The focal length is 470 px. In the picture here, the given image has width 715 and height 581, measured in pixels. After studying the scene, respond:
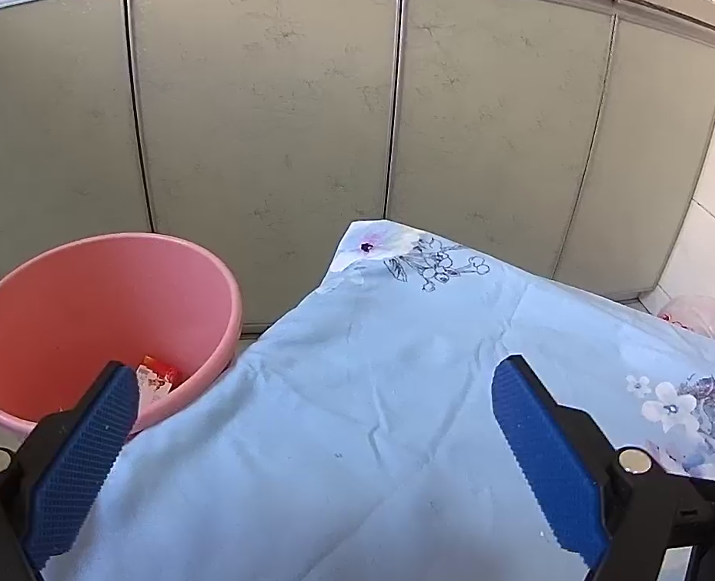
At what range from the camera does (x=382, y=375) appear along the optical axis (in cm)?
30.5

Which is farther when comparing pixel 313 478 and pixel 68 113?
pixel 68 113

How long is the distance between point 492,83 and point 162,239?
567 millimetres

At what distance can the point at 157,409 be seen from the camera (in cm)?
24.8

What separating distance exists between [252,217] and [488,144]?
41.6 cm

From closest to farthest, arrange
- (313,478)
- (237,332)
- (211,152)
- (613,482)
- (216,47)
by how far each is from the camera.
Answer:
(613,482) < (313,478) < (237,332) < (216,47) < (211,152)

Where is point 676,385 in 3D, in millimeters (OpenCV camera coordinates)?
(243, 79, 297)

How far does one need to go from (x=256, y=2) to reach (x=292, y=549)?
63.2 cm

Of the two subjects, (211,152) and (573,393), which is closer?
(573,393)

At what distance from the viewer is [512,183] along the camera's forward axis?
2.650 ft

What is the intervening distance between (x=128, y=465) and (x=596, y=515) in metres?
0.23

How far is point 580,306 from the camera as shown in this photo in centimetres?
34.9

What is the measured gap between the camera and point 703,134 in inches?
32.02

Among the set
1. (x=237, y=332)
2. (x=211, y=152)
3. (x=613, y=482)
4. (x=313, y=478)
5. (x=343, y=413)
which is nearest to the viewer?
(x=613, y=482)

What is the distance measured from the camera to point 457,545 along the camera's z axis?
8.54 inches

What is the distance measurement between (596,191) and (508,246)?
0.22m

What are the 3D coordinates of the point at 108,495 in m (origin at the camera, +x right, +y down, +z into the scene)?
(-0.125, 0.112, 0.207)

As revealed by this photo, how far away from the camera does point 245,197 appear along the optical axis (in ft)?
2.42

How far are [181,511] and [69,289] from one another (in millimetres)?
266

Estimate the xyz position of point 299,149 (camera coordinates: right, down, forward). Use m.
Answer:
(-0.088, -0.216, 0.705)

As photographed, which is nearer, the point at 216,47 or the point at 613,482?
the point at 613,482

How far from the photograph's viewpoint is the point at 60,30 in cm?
50.8

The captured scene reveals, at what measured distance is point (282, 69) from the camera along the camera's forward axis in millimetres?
621
